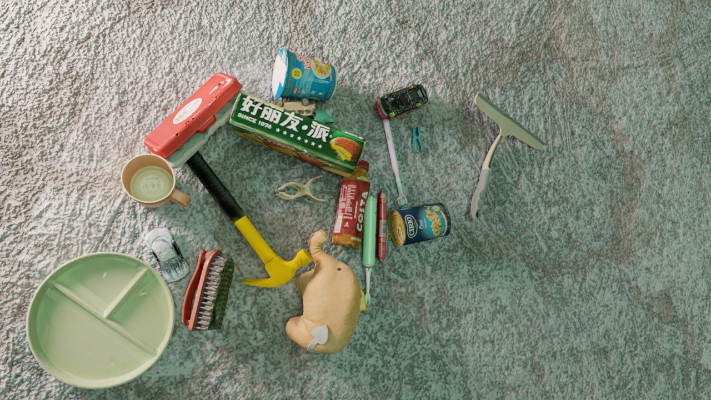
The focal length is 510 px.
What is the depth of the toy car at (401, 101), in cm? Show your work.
Edges: (377, 110), (426, 91)
Physical span parallel to the image plane ≈ 11.0 cm
Span in pixels = √((426 − 377)² + (110 − 91)²) = 53 px
Depth = focal length × physical span ÷ span in pixels = 510 × 11.0 ÷ 53 = 105.8 cm
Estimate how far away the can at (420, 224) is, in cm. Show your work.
Edges: (388, 228), (450, 219)
Physical span parallel to the image plane ≈ 12.9 cm
Span in pixels = √((450 − 388)² + (228 − 219)²) = 63 px
Depth = focal length × physical span ÷ span in pixels = 510 × 12.9 ÷ 63 = 104.4 cm
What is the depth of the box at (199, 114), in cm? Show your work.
Edges: (158, 155), (236, 78)
Physical span parallel to the image plane ≈ 20.2 cm
Span in pixels = √((236 − 158)² + (155 − 78)²) = 110 px
Depth = focal length × physical span ÷ span in pixels = 510 × 20.2 ÷ 110 = 93.7 cm
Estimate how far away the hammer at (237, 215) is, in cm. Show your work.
Edges: (188, 158), (306, 265)
Physical span parallel to the image plane ≈ 29.5 cm
Span in pixels = √((306 − 188)² + (265 − 158)²) = 159 px
Depth = focal length × physical span ÷ span in pixels = 510 × 29.5 ÷ 159 = 94.6 cm
